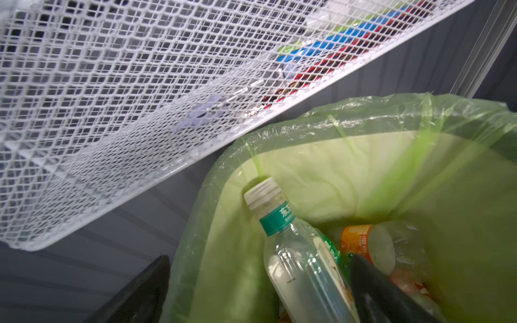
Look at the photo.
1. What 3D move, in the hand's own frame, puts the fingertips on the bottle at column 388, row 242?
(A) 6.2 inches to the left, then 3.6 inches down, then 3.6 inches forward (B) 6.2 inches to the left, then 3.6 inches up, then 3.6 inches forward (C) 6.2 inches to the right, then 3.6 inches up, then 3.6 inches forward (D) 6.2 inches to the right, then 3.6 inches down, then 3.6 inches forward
D
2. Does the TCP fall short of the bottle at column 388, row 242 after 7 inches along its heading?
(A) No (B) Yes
A
